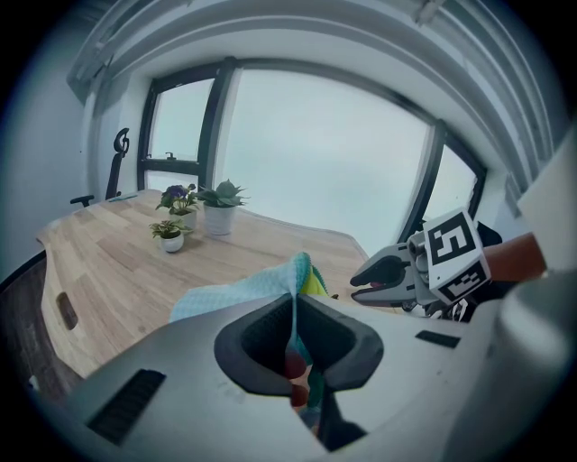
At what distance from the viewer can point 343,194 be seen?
0.945m

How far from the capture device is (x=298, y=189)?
962 mm

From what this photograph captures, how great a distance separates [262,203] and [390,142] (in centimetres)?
107.9

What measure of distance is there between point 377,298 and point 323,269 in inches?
8.28

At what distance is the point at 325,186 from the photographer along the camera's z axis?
36.85 inches

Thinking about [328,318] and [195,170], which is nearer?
[328,318]

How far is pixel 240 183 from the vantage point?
0.991 m

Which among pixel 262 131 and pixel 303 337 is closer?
pixel 303 337

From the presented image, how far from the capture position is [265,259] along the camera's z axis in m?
0.357

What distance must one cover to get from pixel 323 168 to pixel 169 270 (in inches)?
38.18

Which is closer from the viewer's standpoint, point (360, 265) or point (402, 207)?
point (360, 265)

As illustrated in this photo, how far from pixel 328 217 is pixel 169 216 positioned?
95.1cm

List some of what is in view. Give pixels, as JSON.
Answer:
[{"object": "pouch", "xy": [244, 291]}]

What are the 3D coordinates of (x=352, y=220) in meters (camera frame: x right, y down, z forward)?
(0.481, -0.069, 1.012)

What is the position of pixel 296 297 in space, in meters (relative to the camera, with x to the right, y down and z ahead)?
(0.004, 0.055, 0.104)

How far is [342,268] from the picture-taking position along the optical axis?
0.395 meters

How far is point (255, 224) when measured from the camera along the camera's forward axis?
55.8 cm

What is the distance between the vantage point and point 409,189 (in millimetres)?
873
